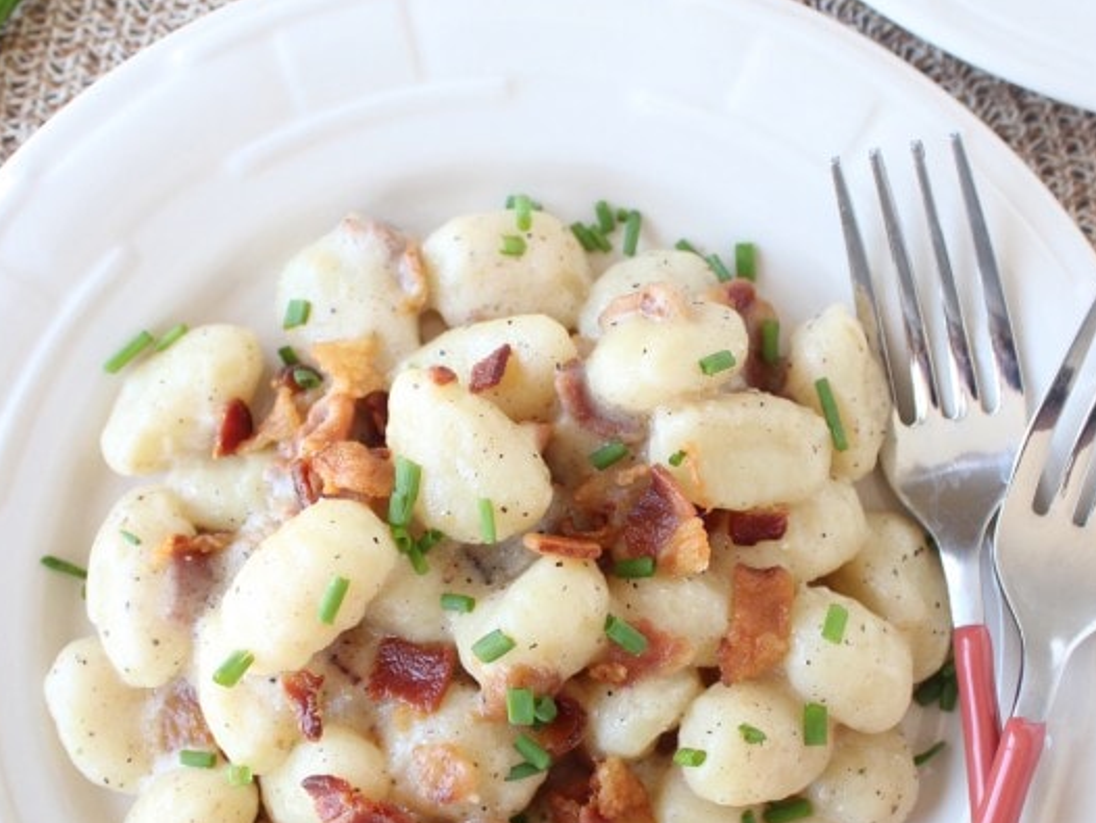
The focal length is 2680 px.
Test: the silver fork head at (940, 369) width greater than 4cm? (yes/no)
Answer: no
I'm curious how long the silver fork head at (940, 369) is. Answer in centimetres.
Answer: 8.3cm
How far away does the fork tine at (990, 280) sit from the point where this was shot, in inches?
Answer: 18.6in
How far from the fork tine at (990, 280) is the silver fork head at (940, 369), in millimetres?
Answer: 18mm
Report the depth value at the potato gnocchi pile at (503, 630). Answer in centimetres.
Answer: 43.2cm
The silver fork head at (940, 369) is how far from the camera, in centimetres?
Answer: 47.7cm
